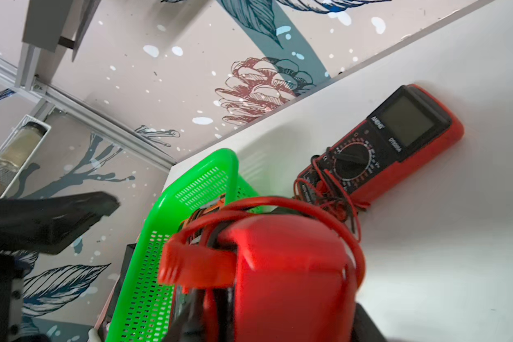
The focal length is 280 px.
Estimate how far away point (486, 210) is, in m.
0.241
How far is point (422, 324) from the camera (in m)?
0.235
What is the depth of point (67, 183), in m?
0.740
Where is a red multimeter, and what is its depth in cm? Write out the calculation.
Position in the image: (410, 129)
Edges: (367, 118), (413, 173)
Apparent size = √((413 - 367)² + (173 - 118)²) = 72 px
Real size ≈ 8.2 cm
Depth = focal length · real size / apparent size = 280 · 8.2 / 72 = 31.9 cm
